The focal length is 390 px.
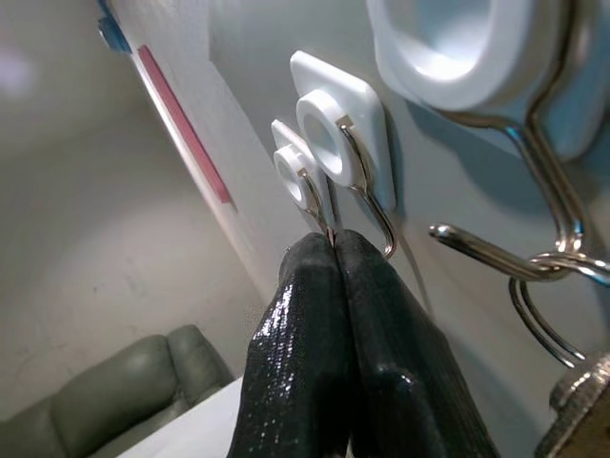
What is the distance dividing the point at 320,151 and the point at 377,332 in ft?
0.245

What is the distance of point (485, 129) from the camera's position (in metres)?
0.062

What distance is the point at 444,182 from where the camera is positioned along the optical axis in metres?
0.085

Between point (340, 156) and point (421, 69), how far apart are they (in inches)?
1.88

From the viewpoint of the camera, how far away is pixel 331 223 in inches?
6.89

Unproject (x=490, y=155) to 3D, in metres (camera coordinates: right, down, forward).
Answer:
(0.033, -0.012, 0.068)

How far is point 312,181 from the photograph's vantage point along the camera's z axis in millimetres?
162

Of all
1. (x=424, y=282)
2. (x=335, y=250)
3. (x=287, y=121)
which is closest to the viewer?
(x=335, y=250)

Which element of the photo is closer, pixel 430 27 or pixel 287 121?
pixel 430 27

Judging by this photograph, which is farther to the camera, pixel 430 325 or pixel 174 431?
pixel 174 431

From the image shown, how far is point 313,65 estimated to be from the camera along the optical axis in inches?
4.21

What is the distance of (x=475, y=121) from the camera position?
61mm

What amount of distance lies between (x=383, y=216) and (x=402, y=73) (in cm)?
5.8

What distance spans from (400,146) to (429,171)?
0.035ft

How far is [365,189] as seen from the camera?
0.112 meters

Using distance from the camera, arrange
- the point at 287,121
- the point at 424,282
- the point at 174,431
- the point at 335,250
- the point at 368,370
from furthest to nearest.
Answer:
1. the point at 174,431
2. the point at 287,121
3. the point at 424,282
4. the point at 335,250
5. the point at 368,370

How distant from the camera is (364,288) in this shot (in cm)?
6.9

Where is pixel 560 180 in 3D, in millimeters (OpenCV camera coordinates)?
(37, -6, 55)

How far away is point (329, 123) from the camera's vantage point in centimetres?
10.3

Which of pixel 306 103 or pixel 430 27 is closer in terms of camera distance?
pixel 430 27

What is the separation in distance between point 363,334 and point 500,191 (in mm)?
37

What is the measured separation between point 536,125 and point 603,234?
20 millimetres

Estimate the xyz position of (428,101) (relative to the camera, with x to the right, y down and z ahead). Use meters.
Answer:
(0.020, -0.020, 0.063)
